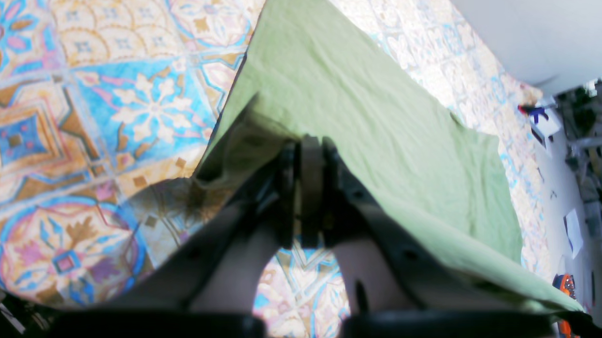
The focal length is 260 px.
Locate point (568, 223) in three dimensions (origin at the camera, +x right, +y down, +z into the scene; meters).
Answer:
(0.920, 0.188, 0.859)

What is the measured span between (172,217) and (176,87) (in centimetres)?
11.9

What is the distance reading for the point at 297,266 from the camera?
0.880 ft

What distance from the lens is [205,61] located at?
267 millimetres

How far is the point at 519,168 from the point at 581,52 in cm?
44.9

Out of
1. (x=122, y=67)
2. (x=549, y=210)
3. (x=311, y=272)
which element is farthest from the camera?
(x=549, y=210)

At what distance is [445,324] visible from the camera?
0.129 ft

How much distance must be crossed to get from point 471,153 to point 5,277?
0.68 m

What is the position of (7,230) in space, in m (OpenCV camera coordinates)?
(-0.184, 0.039, 0.167)

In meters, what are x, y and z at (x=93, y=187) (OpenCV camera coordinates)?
(-0.152, 0.013, 0.195)

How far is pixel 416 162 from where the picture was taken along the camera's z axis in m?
0.43

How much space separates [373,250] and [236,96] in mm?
245

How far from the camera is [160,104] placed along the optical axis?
23.4 cm

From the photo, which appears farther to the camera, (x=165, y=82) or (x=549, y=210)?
(x=549, y=210)

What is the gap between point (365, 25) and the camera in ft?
1.45

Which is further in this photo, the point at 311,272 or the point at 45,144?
the point at 311,272

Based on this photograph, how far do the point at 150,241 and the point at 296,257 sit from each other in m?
0.13

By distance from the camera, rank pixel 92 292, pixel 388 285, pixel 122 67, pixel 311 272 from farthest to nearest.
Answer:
pixel 311 272 → pixel 122 67 → pixel 92 292 → pixel 388 285

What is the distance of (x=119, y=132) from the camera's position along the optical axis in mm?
212

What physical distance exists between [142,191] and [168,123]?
6.3 cm

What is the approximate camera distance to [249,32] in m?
0.30

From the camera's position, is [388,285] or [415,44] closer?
[388,285]

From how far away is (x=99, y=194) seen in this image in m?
0.20
